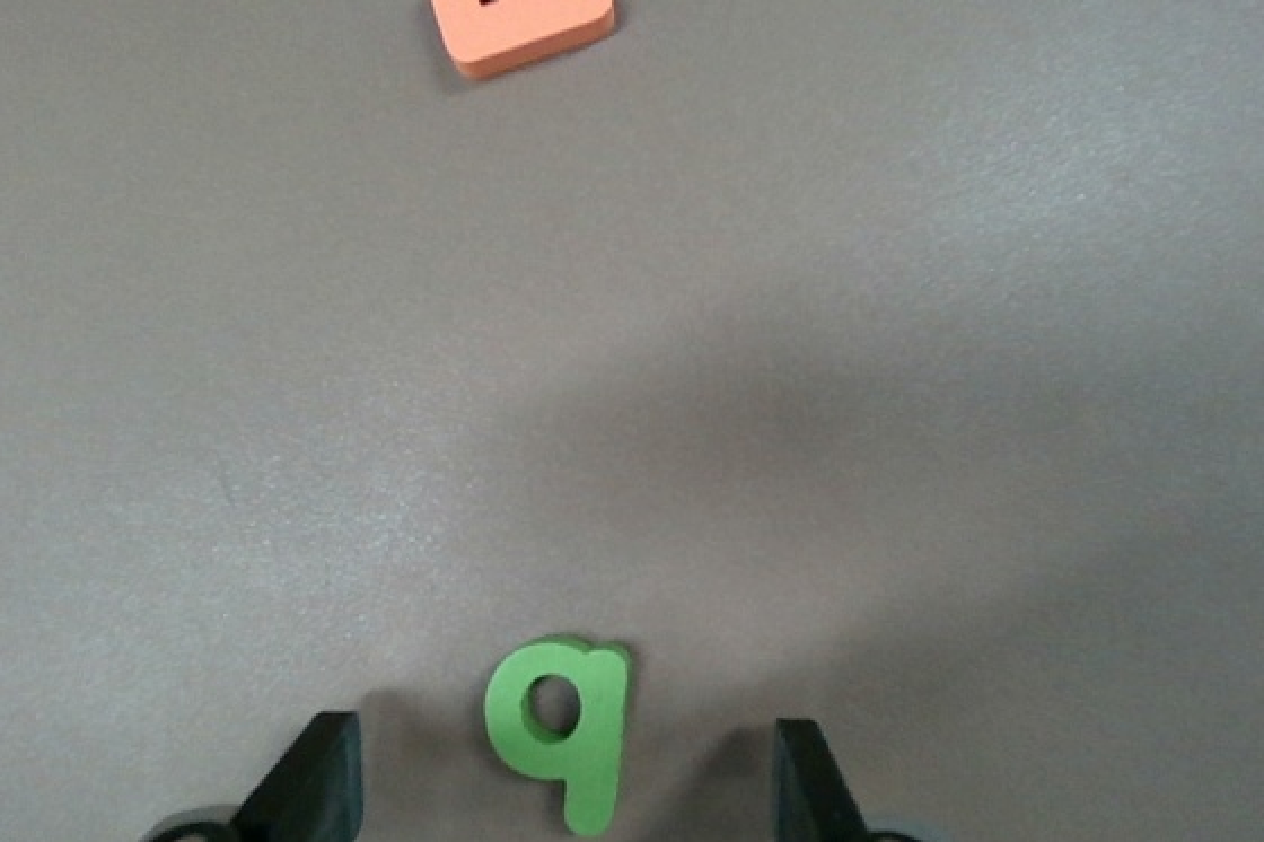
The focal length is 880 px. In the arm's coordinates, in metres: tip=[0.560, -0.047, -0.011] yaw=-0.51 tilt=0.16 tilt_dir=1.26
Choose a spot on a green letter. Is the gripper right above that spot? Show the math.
Green letter: at (581, 759)
Going straight down, the gripper lands at: (566, 773)
Error right in the image ≈ 0.005 m
Error up in the image ≈ 0.006 m
Image right, in the arm's axes = (cos(yaw), sin(yaw)) = (cos(-0.51), sin(-0.51)) = (0.873, -0.488)
Image up, in the arm's axes = (-sin(yaw), cos(yaw)) = (0.488, 0.873)
Move = error right · image right + error up · image up = 0.005 · (0.873, -0.488) + 0.006 · (0.488, 0.873) = (0.007, 0.003) m
Target = tip + move = (0.560, -0.047) + (0.007, 0.003) = (0.567, -0.044) m
Distance to move = √(0.007² + 0.003²) = 0.008 m
Lined up (within 0.02 m)? 0.008 < 0.02, so yes
